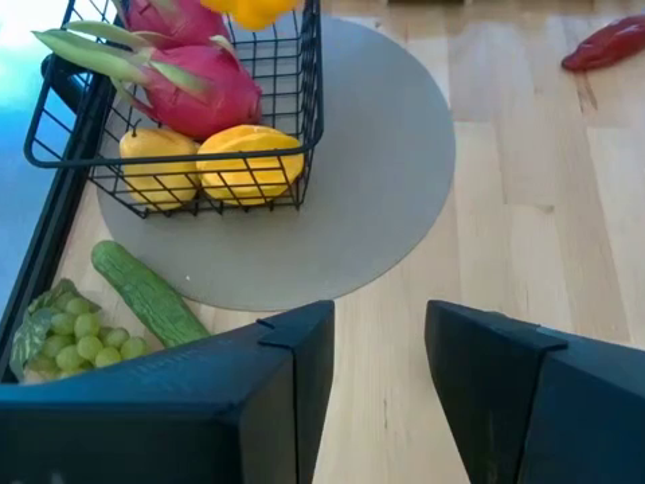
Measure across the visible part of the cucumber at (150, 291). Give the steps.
Actual size ~ 3.4 cm
Opposite edges: (133, 309), (162, 280)
Size in the image = sqrt((162 - 133)**2 + (309 - 280)**2) = 41 px
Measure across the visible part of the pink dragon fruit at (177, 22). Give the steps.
Actual size ~ 9.6 cm
Opposite edges: (122, 22), (223, 22)
Size in the image = 223 - 122 = 101 px
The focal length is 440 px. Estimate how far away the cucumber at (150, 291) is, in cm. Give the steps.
Distance from the camera = focal length * actual size / size in the image = 440 * 3.4 / 41 = 36.5 cm
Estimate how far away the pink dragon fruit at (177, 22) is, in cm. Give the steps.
Distance from the camera = focal length * actual size / size in the image = 440 * 9.6 / 101 = 41.8 cm
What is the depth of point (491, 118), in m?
0.478
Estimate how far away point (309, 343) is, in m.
0.076
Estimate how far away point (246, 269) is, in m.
0.405
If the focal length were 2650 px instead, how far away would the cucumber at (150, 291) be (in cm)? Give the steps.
Distance from the camera = focal length * actual size / size in the image = 2650 * 3.4 / 41 = 219.8 cm
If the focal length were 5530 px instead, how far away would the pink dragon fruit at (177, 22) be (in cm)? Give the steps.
Distance from the camera = focal length * actual size / size in the image = 5530 * 9.6 / 101 = 525.6 cm
